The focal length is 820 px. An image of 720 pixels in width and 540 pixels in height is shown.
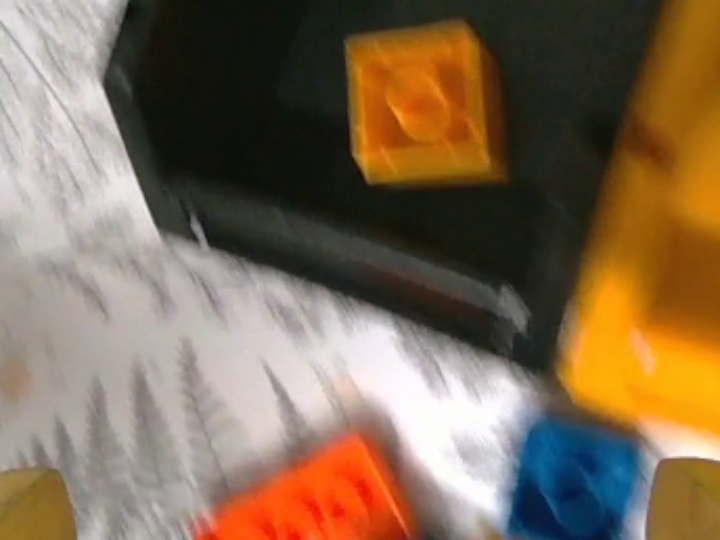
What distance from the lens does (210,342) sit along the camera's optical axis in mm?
269

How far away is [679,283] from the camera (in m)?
0.219

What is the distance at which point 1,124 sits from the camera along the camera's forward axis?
0.296 meters

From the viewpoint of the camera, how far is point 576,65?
0.228 m

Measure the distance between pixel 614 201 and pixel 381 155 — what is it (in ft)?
0.225

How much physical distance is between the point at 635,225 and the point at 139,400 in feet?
0.606

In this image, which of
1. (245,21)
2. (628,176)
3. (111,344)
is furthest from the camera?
(111,344)

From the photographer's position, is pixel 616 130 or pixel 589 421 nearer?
pixel 616 130

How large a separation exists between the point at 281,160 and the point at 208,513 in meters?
0.116

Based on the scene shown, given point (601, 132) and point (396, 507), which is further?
point (396, 507)

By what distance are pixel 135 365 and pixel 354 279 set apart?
0.102 m

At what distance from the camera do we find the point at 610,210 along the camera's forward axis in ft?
0.506

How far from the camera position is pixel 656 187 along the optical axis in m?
0.151

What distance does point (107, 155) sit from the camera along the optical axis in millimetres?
281

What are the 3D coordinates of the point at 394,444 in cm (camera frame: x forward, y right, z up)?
(25.0, 1.0, -5.2)

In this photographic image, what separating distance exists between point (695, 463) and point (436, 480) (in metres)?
0.162

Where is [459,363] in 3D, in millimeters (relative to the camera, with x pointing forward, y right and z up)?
(244, 29, -27)

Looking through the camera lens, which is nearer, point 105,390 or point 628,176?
point 628,176

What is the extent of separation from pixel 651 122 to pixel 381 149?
7.3 centimetres

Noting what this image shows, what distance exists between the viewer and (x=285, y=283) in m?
0.261

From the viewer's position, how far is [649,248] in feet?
0.508

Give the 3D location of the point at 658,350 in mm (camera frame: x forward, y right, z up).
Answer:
(181, 65, -17)

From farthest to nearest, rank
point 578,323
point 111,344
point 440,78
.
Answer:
point 111,344 → point 440,78 → point 578,323
